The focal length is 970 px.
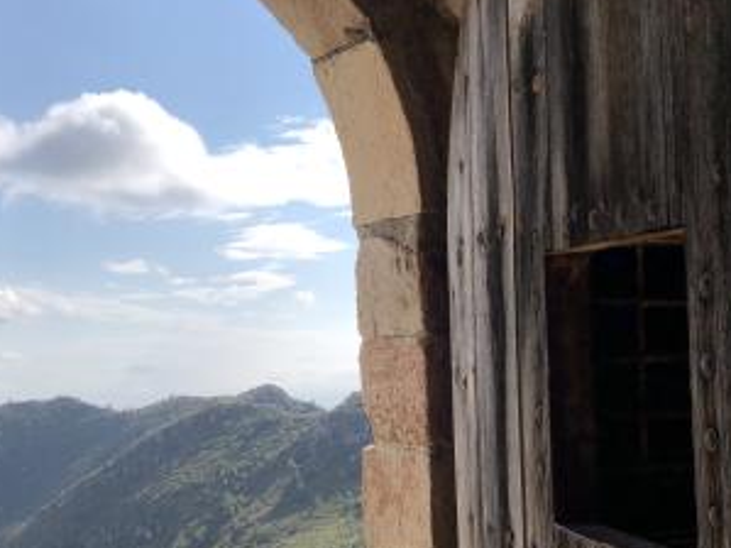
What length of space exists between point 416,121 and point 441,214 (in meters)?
0.24

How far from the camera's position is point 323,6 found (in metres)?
2.57

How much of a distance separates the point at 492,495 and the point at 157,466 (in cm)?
3324

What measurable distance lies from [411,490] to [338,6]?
1261 mm

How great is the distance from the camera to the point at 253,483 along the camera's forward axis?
2834 centimetres

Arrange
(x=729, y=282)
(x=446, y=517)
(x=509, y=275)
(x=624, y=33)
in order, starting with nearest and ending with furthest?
(x=729, y=282) < (x=624, y=33) < (x=509, y=275) < (x=446, y=517)

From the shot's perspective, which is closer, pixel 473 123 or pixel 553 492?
pixel 553 492

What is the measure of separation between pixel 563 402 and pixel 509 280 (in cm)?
27

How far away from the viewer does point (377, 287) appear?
8.71 feet

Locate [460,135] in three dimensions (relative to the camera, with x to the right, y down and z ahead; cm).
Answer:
(21, -30, 217)

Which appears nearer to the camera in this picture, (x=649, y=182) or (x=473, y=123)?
(x=649, y=182)

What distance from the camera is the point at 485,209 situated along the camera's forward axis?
1.93m

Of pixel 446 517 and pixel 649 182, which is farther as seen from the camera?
pixel 446 517

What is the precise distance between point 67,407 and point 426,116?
60.0 m

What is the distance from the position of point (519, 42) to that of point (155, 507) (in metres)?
30.7

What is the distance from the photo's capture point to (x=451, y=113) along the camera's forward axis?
96.0 inches

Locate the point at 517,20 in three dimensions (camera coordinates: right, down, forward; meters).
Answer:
(0.27, -0.44, 1.78)

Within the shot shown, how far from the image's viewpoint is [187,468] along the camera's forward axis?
32178 millimetres

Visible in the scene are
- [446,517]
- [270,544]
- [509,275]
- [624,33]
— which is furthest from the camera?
[270,544]

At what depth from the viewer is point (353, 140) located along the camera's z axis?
269 centimetres

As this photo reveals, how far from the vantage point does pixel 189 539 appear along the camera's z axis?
2696cm

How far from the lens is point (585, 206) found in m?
1.49

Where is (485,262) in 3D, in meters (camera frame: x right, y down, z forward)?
(0.23, -0.02, 1.92)
